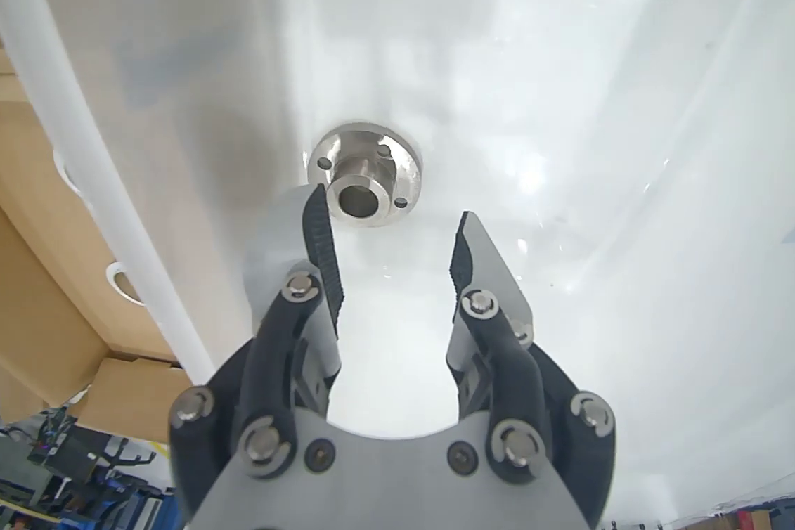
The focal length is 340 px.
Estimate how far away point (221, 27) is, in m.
0.108
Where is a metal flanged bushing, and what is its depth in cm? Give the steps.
Position in the image: (370, 171)
Edge pixels: (336, 128), (398, 218)
Size in the image = sqrt((398 - 336)^2 + (218 - 128)^2) = 109 px
Actual size ≈ 5.2 cm
Depth = focal length * actual size / size in the image = 340 * 5.2 / 109 = 16.2 cm
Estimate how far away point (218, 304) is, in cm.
12.2
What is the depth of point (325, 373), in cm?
9.3
